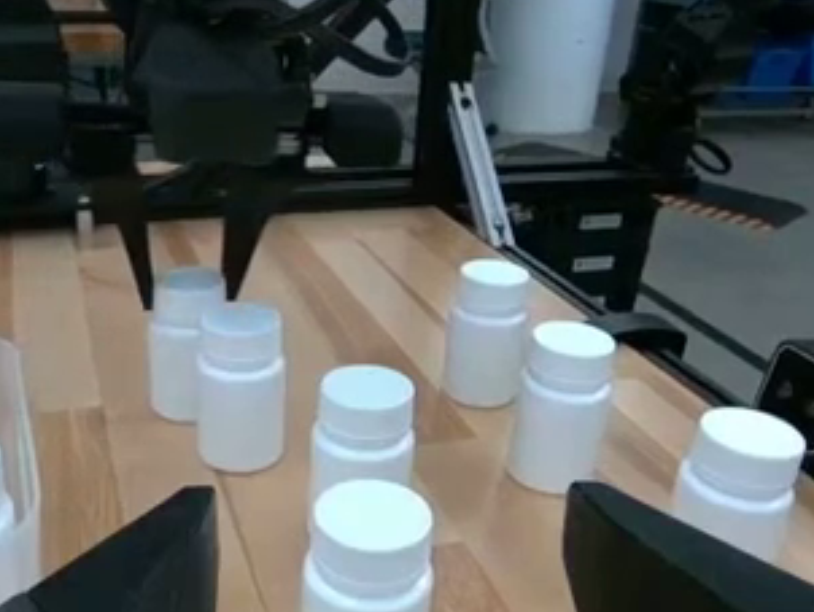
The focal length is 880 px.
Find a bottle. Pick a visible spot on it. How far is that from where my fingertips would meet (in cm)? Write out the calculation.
Where the fingertips would meet: pixel (402, 524), depth: about 11.0 cm
Bottle: pixel (564, 394), depth: about 37.3 cm
Ahead = object depth - fingertip depth = 37.3 - 11.0 = 26.3 cm
Right of the fingertips: about 9.4 cm
Down from the fingertips: about -0.9 cm
Straight-line distance = sqrt(ahead^2 + right^2 + down^2) = sqrt(26.3^2 + 9.4^2 + (-0.9)^2) = 27.9 cm
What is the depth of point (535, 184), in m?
0.810
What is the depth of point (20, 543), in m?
0.290
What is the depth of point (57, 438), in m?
0.419
